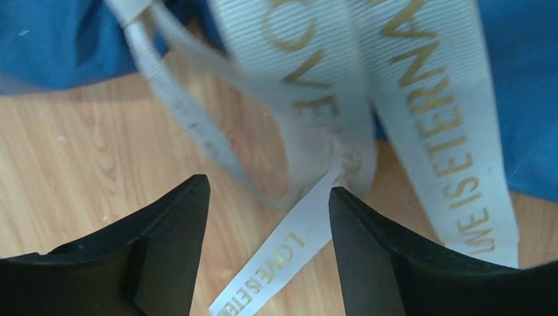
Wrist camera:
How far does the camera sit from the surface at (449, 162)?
98 mm

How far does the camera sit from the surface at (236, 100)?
173 mm

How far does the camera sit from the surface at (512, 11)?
70 mm

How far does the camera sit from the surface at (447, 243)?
125 mm

